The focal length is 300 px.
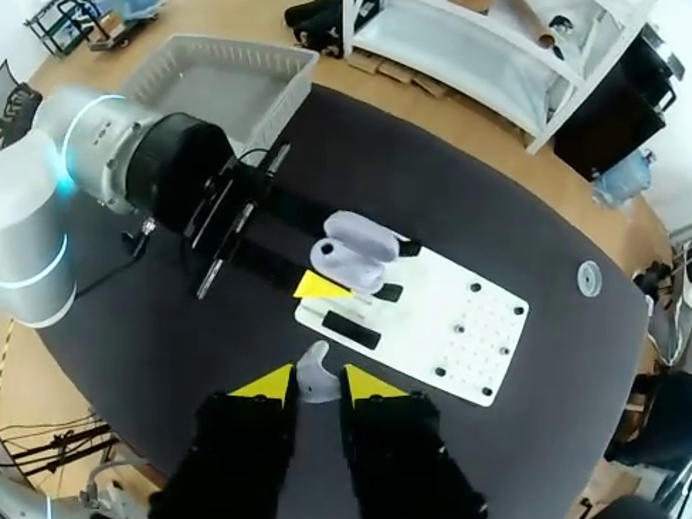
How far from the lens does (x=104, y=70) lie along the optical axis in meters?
1.47

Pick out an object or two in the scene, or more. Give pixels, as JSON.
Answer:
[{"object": "pale earbud", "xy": [314, 372]}]

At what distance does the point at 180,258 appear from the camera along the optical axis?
37.8 cm

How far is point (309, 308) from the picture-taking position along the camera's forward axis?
0.37 m

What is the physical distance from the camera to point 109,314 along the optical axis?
1.153 feet

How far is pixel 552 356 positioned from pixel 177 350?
21.71 inches

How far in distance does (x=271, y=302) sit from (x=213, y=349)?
0.10 m

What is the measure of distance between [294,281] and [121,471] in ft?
5.04

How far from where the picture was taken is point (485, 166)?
17.18 inches

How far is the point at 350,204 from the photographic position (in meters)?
0.41

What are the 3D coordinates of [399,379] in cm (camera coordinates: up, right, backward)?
(-15.2, 6.9, -35.6)

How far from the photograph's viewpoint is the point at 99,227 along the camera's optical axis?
380mm

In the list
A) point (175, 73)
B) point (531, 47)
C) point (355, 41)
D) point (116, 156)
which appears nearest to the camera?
point (116, 156)

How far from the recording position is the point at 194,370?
344 mm

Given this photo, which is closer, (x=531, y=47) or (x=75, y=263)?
(x=75, y=263)

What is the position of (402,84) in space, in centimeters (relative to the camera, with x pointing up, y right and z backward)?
(91.9, 30.5, -136.7)

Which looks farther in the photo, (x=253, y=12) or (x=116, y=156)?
(x=253, y=12)

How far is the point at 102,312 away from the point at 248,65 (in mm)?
498
